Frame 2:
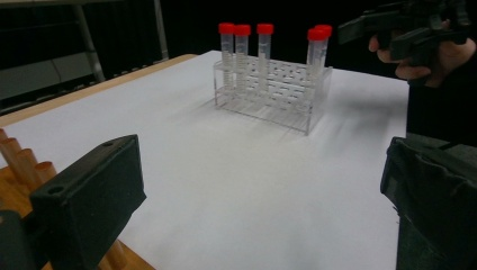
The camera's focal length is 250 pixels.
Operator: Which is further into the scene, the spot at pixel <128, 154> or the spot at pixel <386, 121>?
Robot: the spot at pixel <386, 121>
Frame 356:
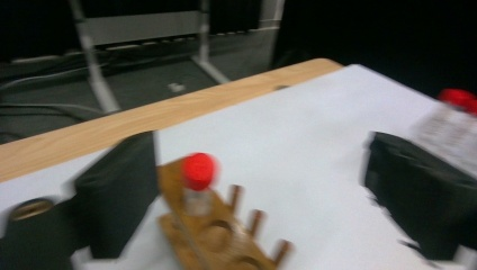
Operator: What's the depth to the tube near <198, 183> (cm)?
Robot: around 13.7cm
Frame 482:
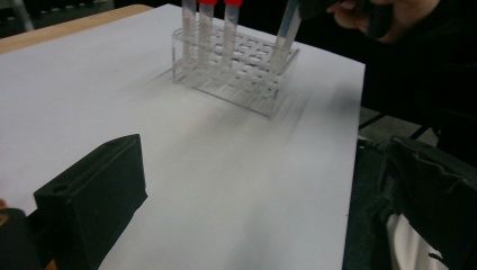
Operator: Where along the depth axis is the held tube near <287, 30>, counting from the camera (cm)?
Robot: around 24.6cm
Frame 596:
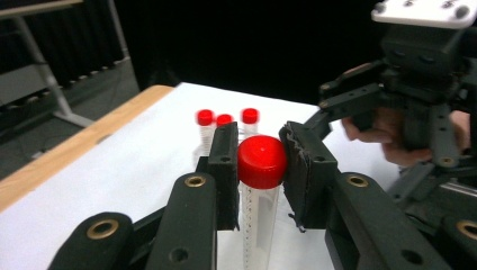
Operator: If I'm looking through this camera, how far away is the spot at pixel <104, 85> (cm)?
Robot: around 209.7cm
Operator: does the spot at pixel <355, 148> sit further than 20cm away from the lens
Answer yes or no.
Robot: yes
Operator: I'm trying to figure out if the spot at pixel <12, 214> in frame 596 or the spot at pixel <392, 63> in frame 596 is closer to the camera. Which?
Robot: the spot at pixel <392, 63> in frame 596
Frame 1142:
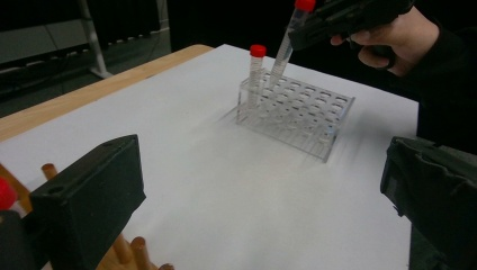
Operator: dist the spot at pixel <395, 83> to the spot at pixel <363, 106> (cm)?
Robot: around 15.3cm
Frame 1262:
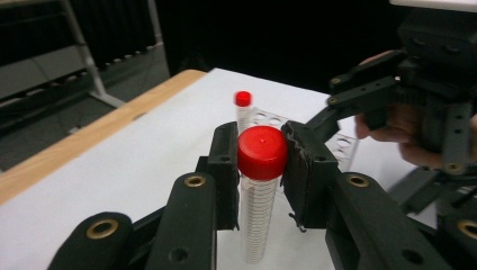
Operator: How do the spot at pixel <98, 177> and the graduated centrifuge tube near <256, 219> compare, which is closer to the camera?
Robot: the graduated centrifuge tube near <256, 219>
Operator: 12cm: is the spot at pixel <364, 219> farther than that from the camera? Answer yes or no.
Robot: no
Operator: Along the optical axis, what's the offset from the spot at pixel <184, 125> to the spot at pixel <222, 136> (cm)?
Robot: around -37.4cm
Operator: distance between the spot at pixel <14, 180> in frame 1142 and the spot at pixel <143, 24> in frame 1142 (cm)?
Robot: around 258.9cm
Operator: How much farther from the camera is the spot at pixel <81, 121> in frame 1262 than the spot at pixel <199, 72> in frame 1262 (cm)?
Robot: around 85.0cm
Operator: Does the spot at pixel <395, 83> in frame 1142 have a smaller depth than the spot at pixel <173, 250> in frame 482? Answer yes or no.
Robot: no
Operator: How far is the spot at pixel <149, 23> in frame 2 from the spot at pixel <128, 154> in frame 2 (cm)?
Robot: around 274.0cm
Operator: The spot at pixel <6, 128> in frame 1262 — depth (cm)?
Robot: around 150.3cm
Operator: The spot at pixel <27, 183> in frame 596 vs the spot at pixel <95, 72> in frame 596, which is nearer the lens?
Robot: the spot at pixel <27, 183> in frame 596
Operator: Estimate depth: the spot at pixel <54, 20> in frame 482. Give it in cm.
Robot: around 186.1cm
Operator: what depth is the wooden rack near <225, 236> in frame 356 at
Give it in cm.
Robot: around 15.9cm
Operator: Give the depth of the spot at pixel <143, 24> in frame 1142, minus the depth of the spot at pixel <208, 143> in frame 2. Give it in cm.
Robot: 207.1cm
